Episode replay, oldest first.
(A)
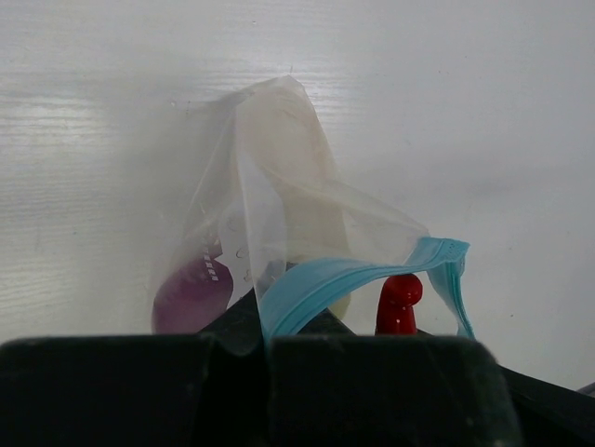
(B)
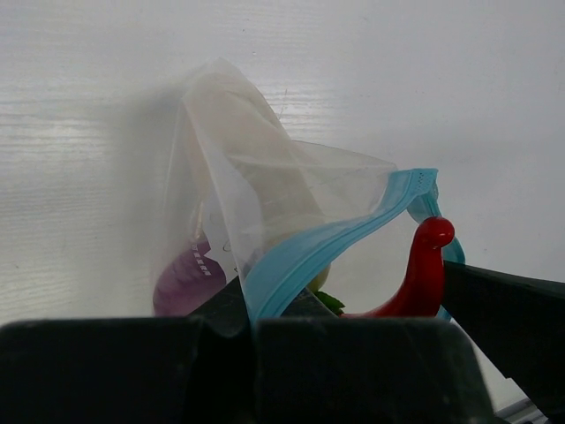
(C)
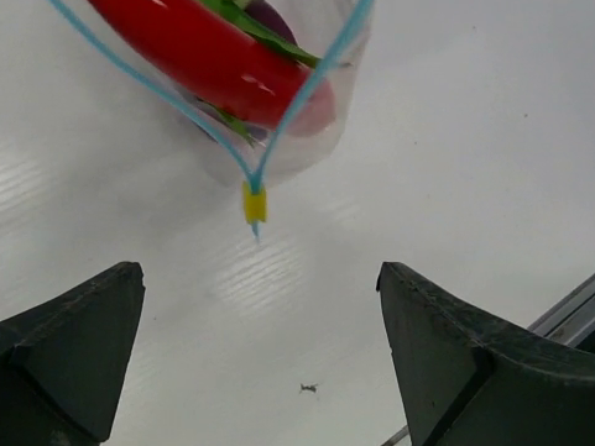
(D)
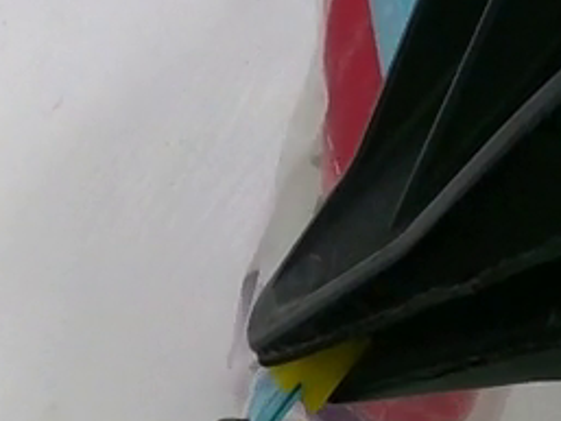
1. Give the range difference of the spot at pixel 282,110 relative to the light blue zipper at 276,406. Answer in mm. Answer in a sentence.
The distance from the camera to the spot at pixel 282,110 exceeds that to the light blue zipper at 276,406 by 203 mm.
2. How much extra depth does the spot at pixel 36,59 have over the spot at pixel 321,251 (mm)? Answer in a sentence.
How much farther the spot at pixel 36,59 is than the spot at pixel 321,251 from the camera: 218 mm.
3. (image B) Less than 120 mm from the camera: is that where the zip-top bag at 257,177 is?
no
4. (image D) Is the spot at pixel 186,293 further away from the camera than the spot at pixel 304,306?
yes
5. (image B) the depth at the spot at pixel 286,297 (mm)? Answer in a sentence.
The range from the camera to the spot at pixel 286,297 is 91 mm.
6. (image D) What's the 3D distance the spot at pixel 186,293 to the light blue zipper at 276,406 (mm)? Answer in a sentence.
The Euclidean distance from the spot at pixel 186,293 to the light blue zipper at 276,406 measures 182 mm.
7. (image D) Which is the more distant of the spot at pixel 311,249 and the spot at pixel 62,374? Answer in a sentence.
Comparing the spot at pixel 62,374 and the spot at pixel 311,249, the more distant object is the spot at pixel 62,374.
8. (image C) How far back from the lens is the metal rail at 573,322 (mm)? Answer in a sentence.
The depth of the metal rail at 573,322 is 412 mm.
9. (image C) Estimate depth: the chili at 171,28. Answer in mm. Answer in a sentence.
From the lens, the chili at 171,28 is about 148 mm away.
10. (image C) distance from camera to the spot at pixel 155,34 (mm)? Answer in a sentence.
The camera sees the spot at pixel 155,34 at a depth of 147 mm.
